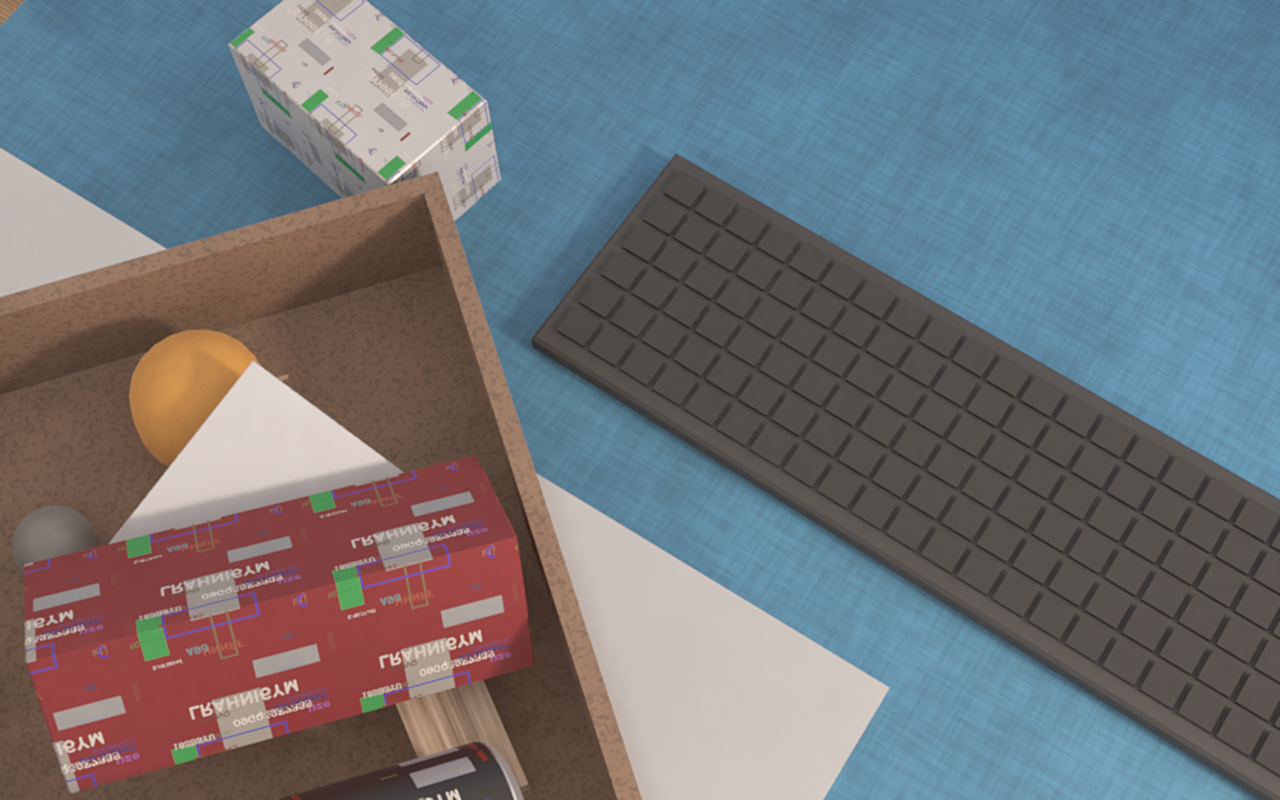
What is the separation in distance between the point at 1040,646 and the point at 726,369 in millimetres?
198

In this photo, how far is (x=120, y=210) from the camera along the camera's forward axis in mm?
879

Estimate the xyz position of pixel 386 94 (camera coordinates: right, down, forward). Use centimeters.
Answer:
(-12.4, -14.9, 81.5)

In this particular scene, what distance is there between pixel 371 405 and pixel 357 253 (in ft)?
0.247

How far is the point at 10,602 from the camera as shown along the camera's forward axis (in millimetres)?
788

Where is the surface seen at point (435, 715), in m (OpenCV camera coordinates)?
(-0.090, 0.139, 0.735)

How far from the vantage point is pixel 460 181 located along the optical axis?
0.848m

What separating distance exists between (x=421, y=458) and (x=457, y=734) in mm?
146

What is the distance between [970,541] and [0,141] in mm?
552

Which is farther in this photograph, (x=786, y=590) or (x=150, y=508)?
(x=786, y=590)

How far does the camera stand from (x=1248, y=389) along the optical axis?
32.58 inches

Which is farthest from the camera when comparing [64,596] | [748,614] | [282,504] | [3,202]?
[3,202]

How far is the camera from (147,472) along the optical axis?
0.813 metres

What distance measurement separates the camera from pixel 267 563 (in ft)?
2.275

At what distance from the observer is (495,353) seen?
756 mm

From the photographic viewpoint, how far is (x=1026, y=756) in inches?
29.80

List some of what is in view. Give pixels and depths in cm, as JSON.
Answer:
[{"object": "box", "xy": [365, 101], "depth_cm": 81.3}, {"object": "keyboard", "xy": [945, 460], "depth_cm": 79.7}]

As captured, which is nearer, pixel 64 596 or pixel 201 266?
pixel 64 596
